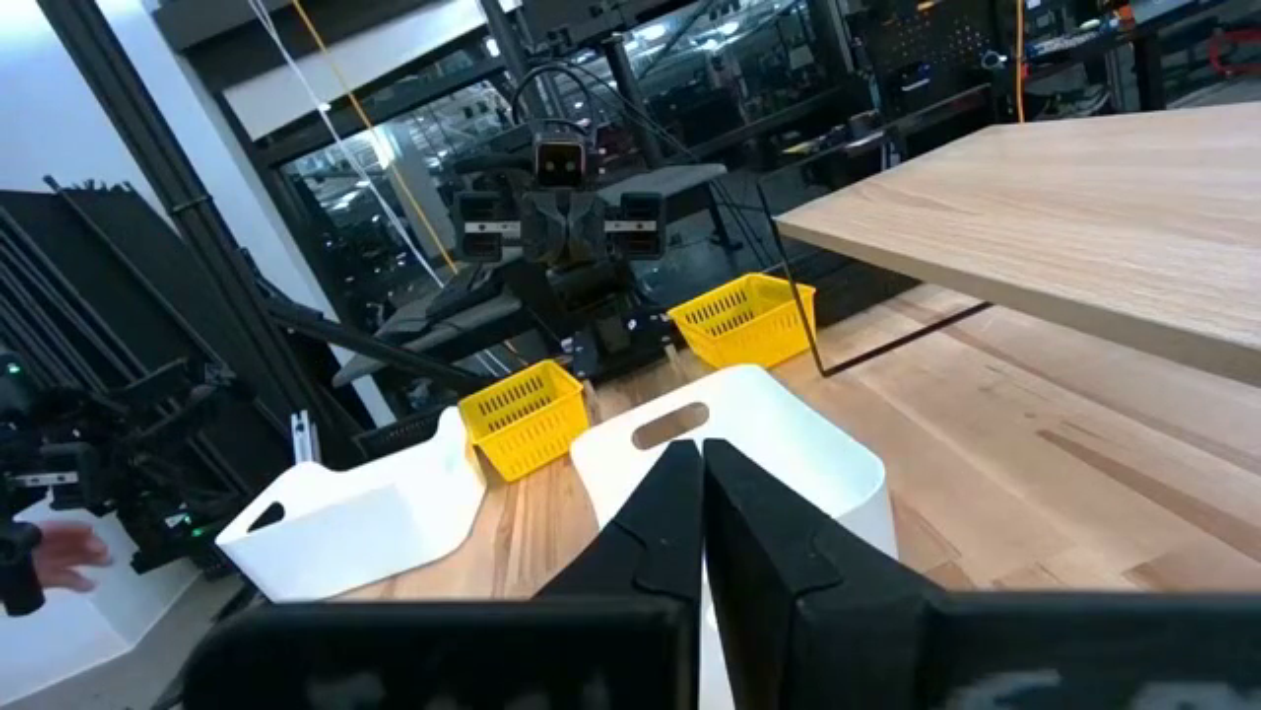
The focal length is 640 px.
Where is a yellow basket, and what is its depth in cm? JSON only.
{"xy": [733, 342], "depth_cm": 63.1}
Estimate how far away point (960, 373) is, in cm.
47.7
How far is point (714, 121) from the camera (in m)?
3.170
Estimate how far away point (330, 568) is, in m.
0.509
